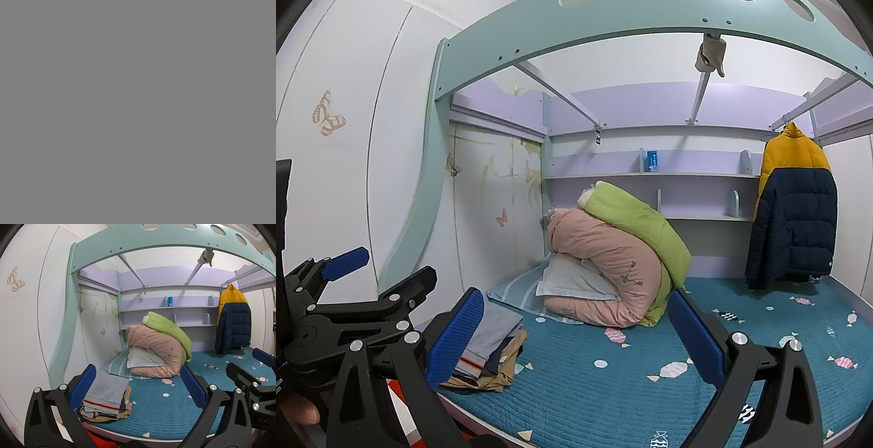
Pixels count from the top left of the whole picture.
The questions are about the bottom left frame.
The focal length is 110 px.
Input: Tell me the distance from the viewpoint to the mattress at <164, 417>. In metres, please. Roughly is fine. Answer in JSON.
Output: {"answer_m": 0.47}
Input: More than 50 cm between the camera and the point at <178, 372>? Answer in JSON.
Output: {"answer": true}
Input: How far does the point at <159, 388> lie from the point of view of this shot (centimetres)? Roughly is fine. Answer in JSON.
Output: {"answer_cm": 75}
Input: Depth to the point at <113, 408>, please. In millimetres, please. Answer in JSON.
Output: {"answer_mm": 430}
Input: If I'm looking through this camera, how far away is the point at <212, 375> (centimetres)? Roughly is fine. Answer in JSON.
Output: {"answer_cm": 75}
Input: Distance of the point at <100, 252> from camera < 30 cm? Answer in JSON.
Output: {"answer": false}
